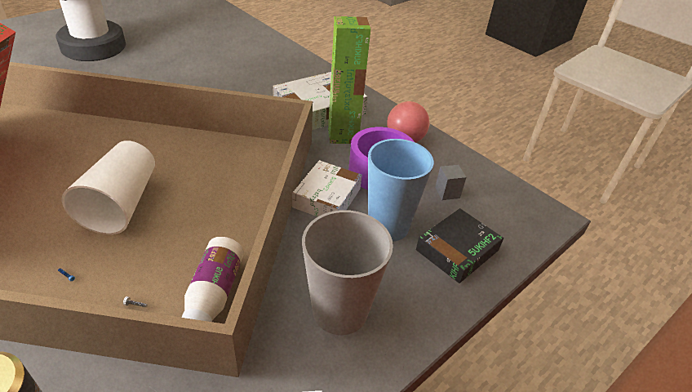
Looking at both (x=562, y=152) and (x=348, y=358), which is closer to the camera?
(x=348, y=358)

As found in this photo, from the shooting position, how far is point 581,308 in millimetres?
1713

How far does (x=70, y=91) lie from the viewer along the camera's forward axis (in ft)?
2.52

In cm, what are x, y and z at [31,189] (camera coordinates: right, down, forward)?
(-41.7, -0.8, 65.8)

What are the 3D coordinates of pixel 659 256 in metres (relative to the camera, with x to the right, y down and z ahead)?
(1.218, 0.233, 1.927)

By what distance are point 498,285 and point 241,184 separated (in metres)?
0.37

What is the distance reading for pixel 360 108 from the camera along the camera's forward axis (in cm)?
74.6

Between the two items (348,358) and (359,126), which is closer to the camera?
(348,358)

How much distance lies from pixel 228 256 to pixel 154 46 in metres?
0.62

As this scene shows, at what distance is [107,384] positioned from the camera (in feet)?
1.55

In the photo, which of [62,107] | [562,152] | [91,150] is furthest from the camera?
[562,152]

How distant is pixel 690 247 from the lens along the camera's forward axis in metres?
1.97

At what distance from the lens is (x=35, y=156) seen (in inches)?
27.90

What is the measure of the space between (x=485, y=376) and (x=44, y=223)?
4.245ft

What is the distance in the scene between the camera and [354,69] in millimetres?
702

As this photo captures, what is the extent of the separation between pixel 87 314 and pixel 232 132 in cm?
39.6

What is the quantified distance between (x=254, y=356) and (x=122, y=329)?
129 mm

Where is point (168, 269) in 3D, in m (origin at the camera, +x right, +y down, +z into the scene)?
(-0.206, 0.085, 0.576)

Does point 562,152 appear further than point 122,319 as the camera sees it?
Yes

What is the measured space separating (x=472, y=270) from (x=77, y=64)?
79.2 cm

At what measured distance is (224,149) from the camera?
0.75 metres

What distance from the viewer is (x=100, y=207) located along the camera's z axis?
0.63 m

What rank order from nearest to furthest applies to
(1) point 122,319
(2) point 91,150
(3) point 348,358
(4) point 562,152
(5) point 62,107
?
(1) point 122,319 < (3) point 348,358 < (2) point 91,150 < (5) point 62,107 < (4) point 562,152
